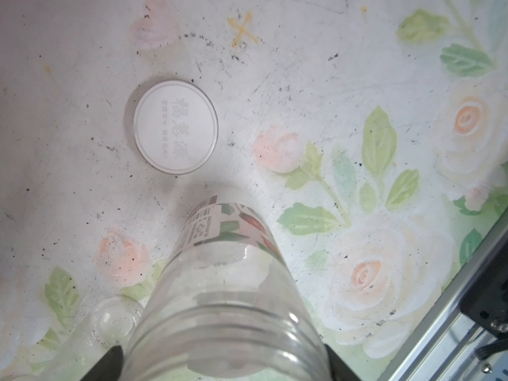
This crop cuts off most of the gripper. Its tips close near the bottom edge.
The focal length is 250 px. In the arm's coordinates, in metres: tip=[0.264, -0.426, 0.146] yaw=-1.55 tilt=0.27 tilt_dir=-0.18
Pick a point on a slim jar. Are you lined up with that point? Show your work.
Slim jar: at (116, 324)
Where the gripper would land: (215, 245)
Offset right in the picture ≈ -0.091 m
Offset up in the picture ≈ -0.067 m
Picture right, in the arm's axes = (cos(yaw), sin(yaw)) = (cos(-1.55), sin(-1.55)) = (0.021, -1.000)
Picture up, in the arm's axes = (-sin(yaw), cos(yaw)) = (1.000, 0.021)
Move = offset right × picture right + offset up × picture up = -0.091 × (0.021, -1.000) + (-0.067) × (1.000, 0.021) = (-0.069, 0.090) m
Target = tip + move = (0.264, -0.426) + (-0.069, 0.090) = (0.195, -0.336) m
Length of the move = √((-0.069)² + 0.090²) = 0.113 m
Lined up (within 0.02 m)? 0.113 ≥ 0.02, so no
